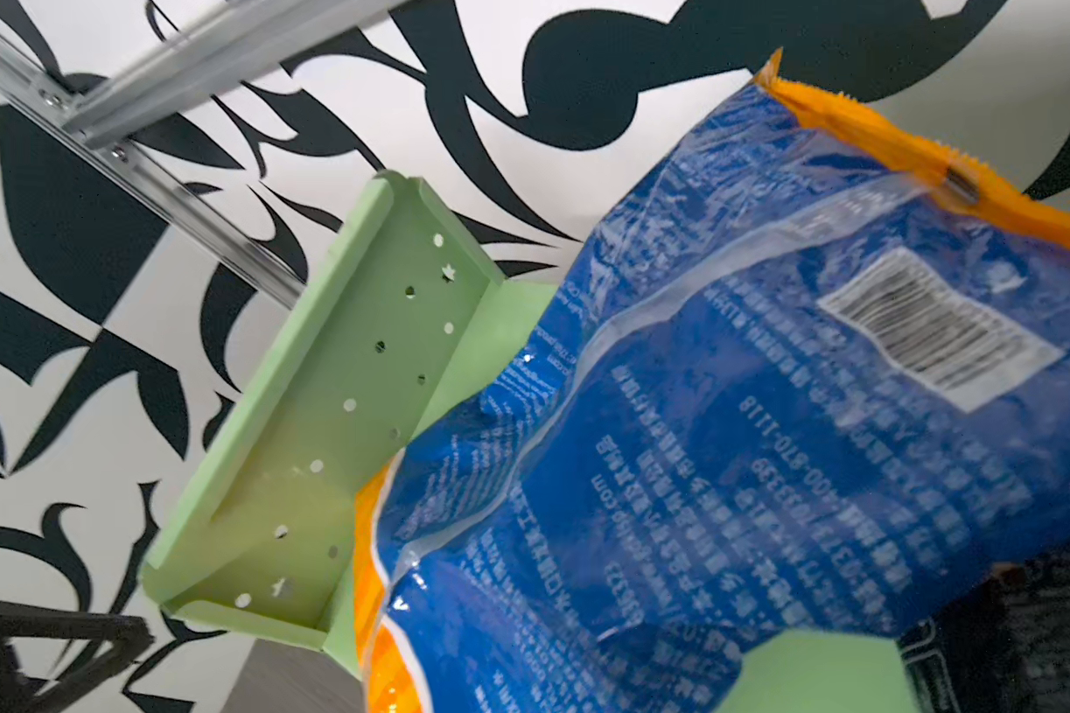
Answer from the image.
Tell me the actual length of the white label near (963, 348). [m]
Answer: 0.035 meters
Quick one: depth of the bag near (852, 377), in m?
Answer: 0.109 meters
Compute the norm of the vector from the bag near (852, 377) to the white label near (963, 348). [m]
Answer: 0.019 meters
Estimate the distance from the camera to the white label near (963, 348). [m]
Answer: 0.105 meters
